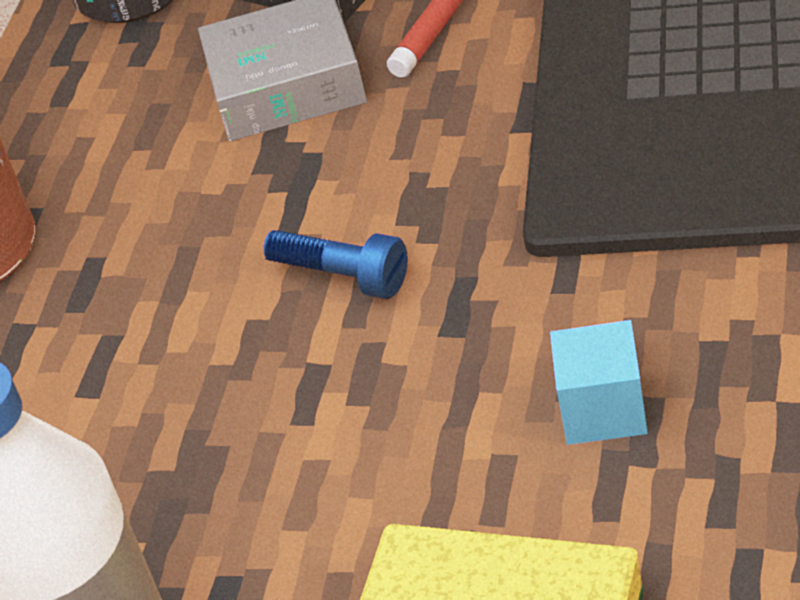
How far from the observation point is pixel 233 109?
3.529 feet

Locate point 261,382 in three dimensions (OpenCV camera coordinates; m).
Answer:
(-0.065, 0.039, 0.956)

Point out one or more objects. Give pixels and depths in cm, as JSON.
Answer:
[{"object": "box", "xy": [281, 66], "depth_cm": 108.0}, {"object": "cube", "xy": [598, 382], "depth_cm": 86.9}]

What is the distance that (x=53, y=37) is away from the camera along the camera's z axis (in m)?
1.189

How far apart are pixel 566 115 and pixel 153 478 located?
28.6 centimetres

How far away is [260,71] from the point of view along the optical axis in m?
1.080

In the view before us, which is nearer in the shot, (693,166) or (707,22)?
(693,166)

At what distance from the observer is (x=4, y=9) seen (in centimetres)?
253.1

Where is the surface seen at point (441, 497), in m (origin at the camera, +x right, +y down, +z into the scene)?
(0.018, 0.086, 0.886)

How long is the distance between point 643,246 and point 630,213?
0.019 metres

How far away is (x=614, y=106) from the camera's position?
103.5 cm

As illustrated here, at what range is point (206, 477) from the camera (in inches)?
36.18

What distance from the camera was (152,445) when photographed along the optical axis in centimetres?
93.9

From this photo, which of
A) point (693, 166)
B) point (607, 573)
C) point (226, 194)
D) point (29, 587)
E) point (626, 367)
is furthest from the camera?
point (226, 194)

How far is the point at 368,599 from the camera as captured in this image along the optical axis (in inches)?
32.15

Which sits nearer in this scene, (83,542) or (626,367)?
(83,542)

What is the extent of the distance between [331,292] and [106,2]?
0.917 feet

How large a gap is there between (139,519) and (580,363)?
0.208 meters
